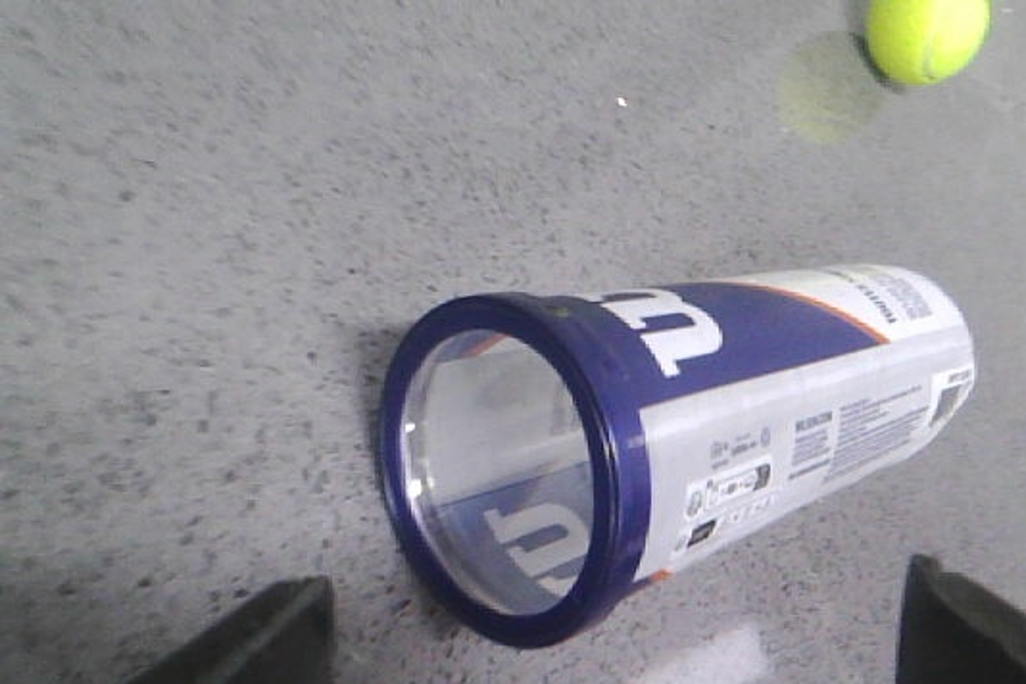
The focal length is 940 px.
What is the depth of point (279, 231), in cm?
23.5
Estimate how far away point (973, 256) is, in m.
0.57
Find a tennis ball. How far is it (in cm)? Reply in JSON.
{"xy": [919, 39], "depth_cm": 52.7}
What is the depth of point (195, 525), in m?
0.20
